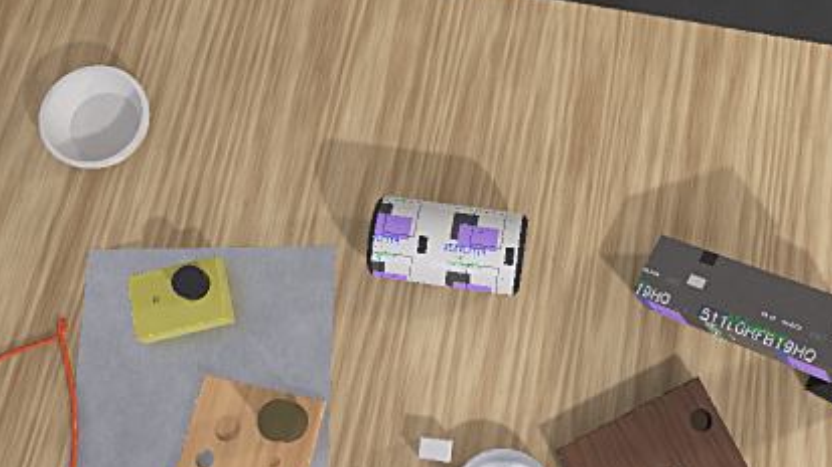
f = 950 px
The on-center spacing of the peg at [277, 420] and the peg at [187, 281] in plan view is 13.3 cm.
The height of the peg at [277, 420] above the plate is 3.9 cm.
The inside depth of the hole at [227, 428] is 0.5 cm.
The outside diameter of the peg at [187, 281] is 2.6 cm.
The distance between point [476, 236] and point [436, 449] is 17.0 cm.
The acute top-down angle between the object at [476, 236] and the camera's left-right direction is 9 deg.
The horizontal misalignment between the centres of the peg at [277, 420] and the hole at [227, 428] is 4.8 cm.
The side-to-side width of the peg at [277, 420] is 3.2 cm.
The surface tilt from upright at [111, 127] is 90 deg.
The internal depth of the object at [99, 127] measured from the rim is 2.4 cm.
